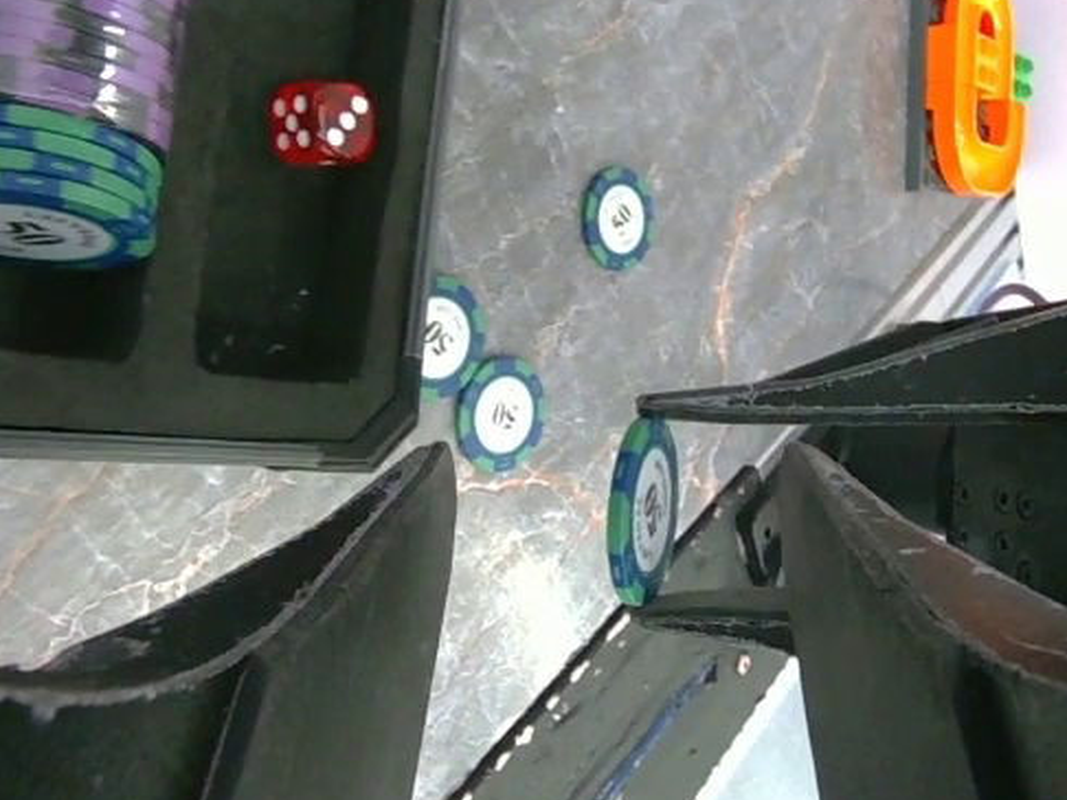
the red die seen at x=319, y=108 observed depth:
21 centimeters
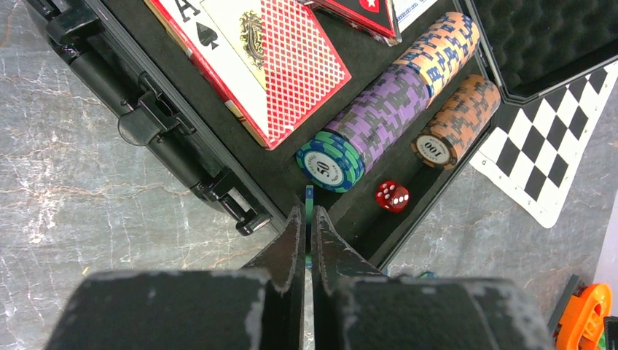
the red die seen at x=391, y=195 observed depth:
23 centimeters
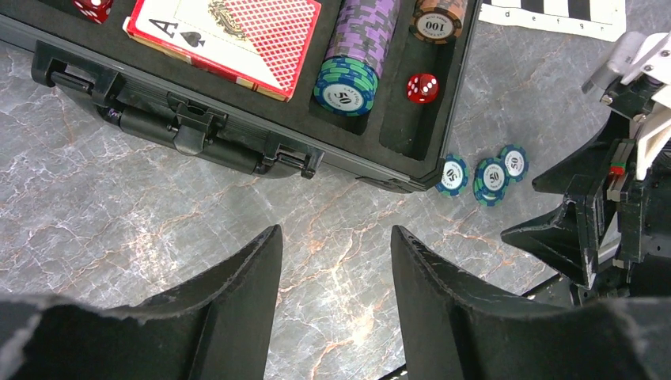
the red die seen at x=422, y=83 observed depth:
25 centimeters
